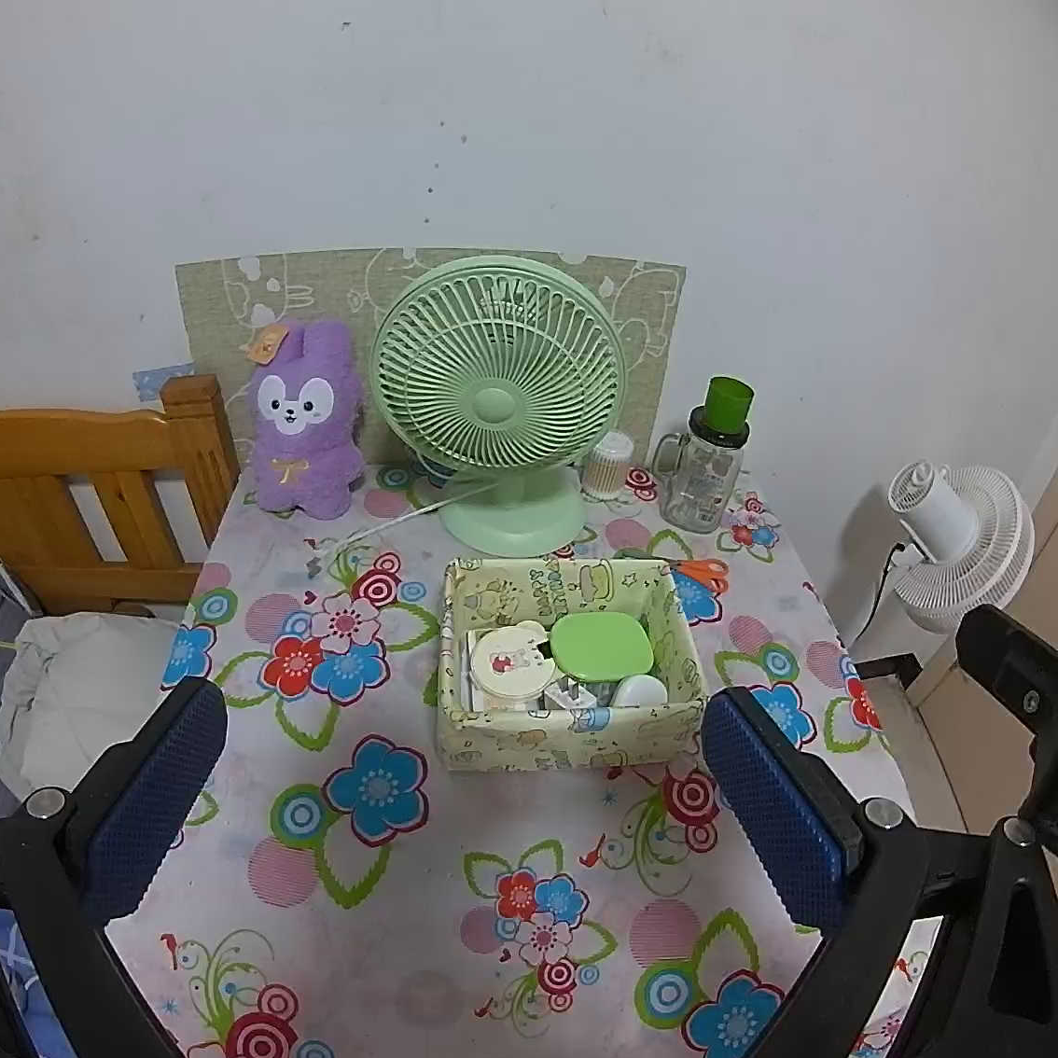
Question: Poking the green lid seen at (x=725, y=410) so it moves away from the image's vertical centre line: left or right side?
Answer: left

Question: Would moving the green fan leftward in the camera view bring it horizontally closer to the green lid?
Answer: no

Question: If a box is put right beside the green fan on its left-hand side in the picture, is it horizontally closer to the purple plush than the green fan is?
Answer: yes

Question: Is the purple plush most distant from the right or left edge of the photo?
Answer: right

